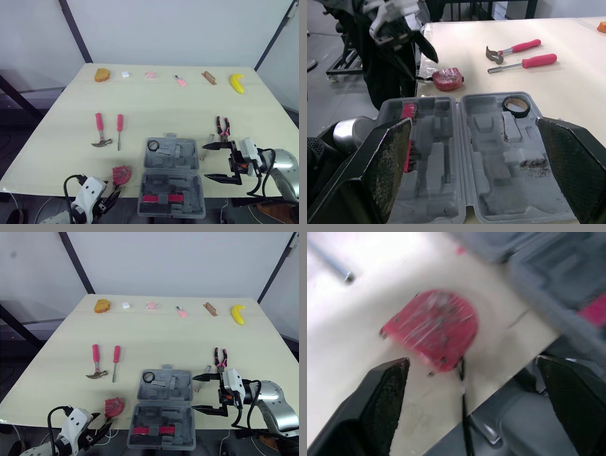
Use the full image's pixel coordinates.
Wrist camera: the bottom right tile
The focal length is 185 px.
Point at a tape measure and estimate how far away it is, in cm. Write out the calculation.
Location: (431, 330)
Opposite edges: (405, 305), (468, 347)
Apparent size = √((468 − 405)² + (347 − 305)²) = 76 px
Physical size ≈ 5.7 cm
Depth = focal length × physical size ÷ apparent size = 185 × 5.7 ÷ 76 = 13.9 cm
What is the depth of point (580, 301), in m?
0.147
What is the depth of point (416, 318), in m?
0.132
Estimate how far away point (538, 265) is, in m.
0.161
